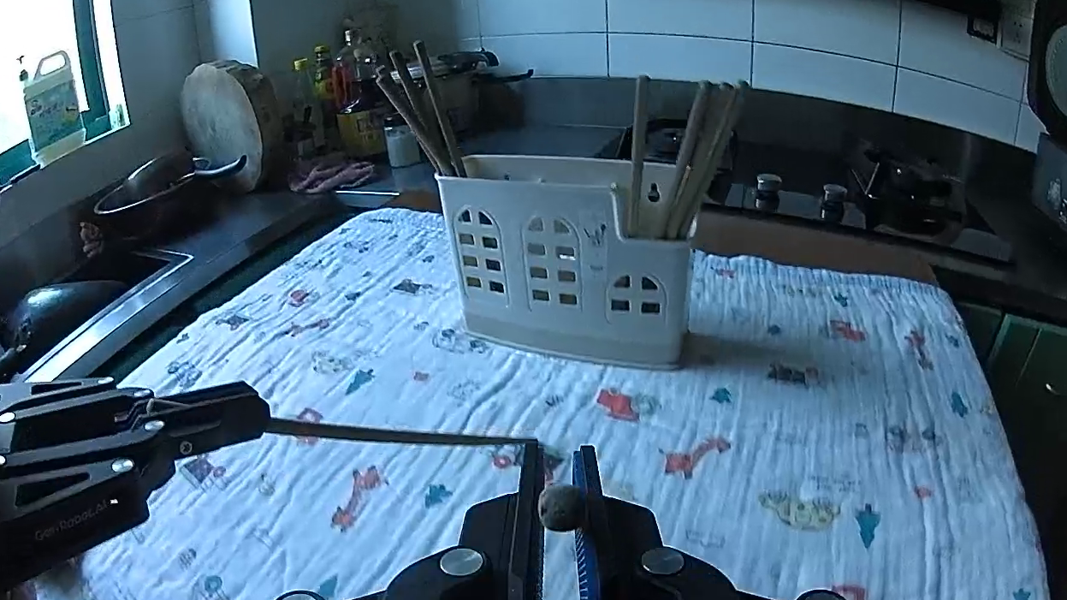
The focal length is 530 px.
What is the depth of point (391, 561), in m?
0.268
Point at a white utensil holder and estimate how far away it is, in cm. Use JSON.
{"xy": [550, 274], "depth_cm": 38.9}
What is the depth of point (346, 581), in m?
0.256
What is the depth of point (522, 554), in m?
0.080
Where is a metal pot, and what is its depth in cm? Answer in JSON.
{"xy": [165, 188], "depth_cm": 79.3}
